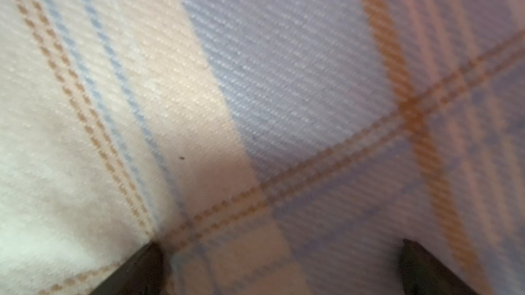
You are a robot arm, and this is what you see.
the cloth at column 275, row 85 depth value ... 0.097 meters
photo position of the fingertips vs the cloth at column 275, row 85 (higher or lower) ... lower
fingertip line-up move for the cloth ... 0.002 meters left / 0.054 meters up
